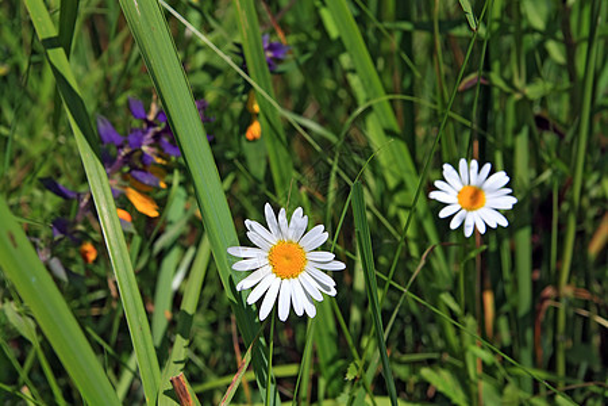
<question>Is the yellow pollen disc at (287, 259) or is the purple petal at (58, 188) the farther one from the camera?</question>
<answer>The purple petal, by depth.</answer>
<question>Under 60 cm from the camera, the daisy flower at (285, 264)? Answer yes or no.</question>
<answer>yes</answer>
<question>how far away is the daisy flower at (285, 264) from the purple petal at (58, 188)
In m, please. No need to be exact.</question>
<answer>About 0.14 m, straight-line.</answer>
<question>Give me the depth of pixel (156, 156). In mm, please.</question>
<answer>Maybe 443 mm.</answer>
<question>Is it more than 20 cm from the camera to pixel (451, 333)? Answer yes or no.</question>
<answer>yes</answer>
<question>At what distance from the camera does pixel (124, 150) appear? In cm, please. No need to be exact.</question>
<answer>Maybe 44 cm.</answer>
